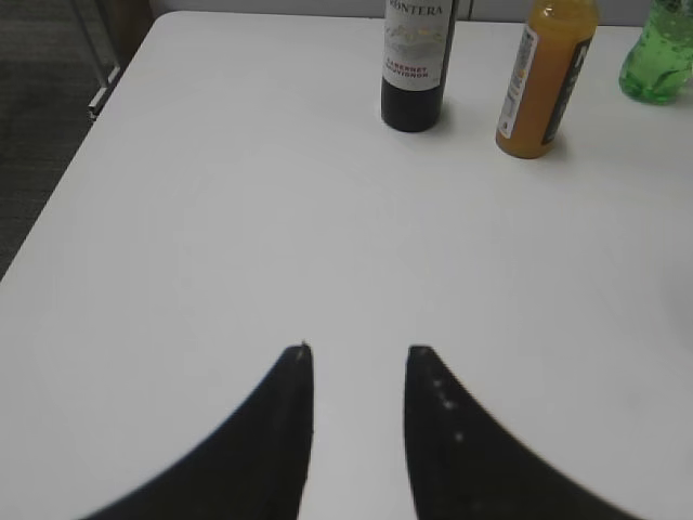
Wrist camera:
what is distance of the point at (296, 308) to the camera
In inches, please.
approx. 14.9 inches

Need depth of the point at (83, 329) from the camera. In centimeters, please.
approx. 37.3 centimeters

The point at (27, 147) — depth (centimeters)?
approx. 148.2 centimeters

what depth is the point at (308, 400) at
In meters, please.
approx. 0.107 meters

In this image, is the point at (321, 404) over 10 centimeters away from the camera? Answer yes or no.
yes

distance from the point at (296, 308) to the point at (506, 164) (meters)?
approx. 0.228 meters

